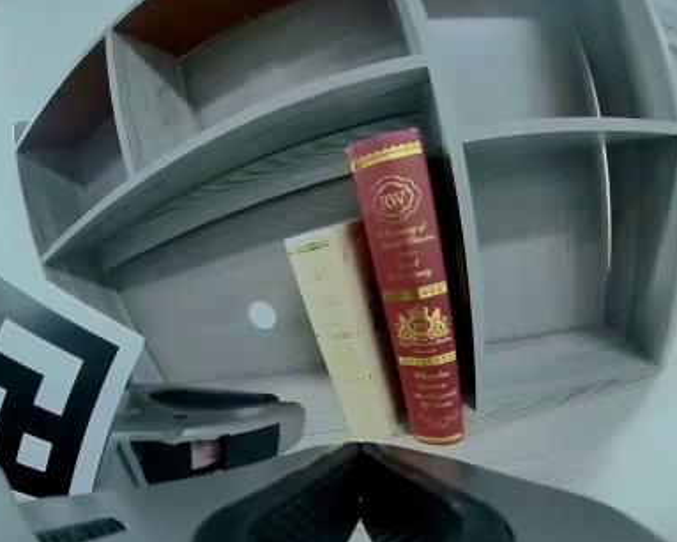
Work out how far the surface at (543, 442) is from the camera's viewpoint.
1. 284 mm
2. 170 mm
2
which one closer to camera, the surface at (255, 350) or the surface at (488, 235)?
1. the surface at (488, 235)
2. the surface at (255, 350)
1
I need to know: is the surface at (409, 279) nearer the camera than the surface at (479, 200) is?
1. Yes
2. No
1
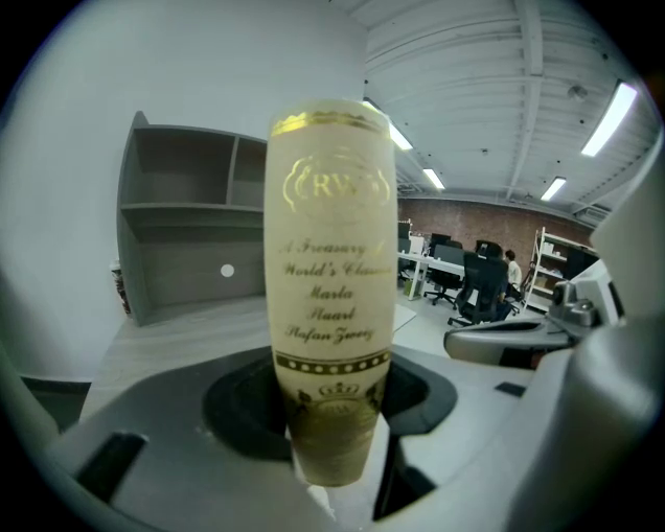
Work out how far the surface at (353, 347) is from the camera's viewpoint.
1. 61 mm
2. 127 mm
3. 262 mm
1
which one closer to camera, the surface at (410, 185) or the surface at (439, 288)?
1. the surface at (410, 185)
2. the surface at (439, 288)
2
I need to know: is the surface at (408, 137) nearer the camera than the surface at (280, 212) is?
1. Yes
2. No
2
